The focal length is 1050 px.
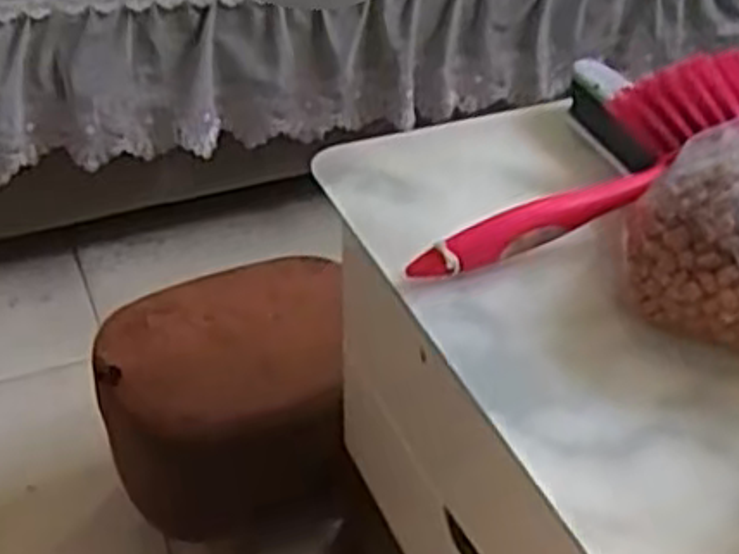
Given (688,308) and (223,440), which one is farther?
(223,440)

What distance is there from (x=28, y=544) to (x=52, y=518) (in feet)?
0.126

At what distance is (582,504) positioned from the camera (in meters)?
0.512

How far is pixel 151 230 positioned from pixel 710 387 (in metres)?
1.040

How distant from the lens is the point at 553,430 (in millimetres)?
554

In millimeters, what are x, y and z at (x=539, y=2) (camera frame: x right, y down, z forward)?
(237, -385, 1486)

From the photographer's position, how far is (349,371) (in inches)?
35.47

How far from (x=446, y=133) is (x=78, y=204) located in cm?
73.4

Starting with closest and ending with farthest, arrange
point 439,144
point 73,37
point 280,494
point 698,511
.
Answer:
1. point 698,511
2. point 439,144
3. point 280,494
4. point 73,37

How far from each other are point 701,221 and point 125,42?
855mm

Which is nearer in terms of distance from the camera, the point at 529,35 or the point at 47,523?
the point at 47,523

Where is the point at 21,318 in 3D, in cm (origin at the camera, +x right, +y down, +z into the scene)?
(-46.4, 5.5, 137.4)

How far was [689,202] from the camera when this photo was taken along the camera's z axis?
0.603 metres

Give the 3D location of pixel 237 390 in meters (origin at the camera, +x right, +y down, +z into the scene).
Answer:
(-0.115, 0.099, 0.903)

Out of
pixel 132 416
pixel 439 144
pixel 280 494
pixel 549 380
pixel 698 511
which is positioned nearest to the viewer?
pixel 698 511

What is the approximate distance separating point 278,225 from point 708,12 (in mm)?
712

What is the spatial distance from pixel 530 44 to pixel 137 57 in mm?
572

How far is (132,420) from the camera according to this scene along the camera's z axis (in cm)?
89.2

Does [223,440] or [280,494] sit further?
[280,494]

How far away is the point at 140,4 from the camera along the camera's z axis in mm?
1239

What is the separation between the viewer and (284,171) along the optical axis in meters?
1.412

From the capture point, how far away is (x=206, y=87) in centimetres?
129.6

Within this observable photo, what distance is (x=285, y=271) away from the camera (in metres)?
1.090
